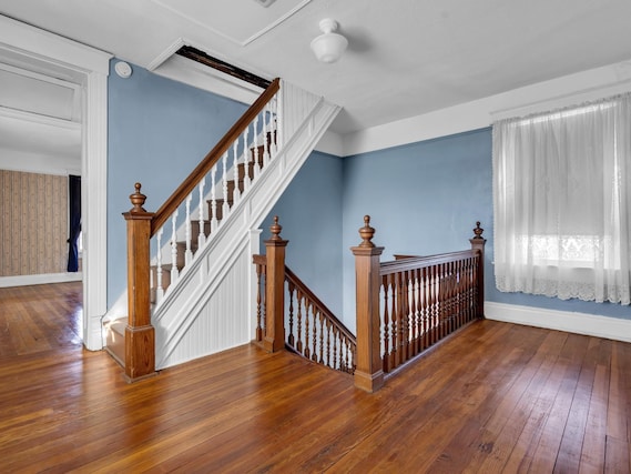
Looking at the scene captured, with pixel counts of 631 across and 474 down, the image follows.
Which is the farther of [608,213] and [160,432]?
[608,213]

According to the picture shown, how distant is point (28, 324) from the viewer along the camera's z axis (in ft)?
11.5

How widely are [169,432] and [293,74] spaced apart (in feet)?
10.2

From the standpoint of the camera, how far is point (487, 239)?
3993 millimetres

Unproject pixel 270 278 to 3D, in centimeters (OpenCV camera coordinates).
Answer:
(-39, 35, 286)

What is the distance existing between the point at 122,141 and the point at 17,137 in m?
4.09

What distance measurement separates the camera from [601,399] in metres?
2.09

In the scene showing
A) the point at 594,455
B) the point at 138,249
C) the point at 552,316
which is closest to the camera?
the point at 594,455

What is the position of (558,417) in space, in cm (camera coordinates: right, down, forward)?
(131, 98, 188)

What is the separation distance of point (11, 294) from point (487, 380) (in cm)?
681

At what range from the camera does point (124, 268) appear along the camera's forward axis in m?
2.94

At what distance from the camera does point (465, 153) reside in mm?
4196

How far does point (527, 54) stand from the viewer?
3.01 meters

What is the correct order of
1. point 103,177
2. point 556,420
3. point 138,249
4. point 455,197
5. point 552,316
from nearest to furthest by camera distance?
1. point 556,420
2. point 138,249
3. point 103,177
4. point 552,316
5. point 455,197

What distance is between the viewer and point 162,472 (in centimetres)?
136

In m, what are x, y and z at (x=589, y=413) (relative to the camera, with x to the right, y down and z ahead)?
(1.51, 0.98, 1.93)

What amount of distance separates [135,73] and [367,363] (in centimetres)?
315

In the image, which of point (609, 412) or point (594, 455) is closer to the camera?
point (594, 455)

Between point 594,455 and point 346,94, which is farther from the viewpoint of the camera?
point 346,94

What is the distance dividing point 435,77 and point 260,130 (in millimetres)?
2007

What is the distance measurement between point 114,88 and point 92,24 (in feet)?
1.76

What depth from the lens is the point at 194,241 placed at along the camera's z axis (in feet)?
10.4

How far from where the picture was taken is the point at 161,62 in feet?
9.71
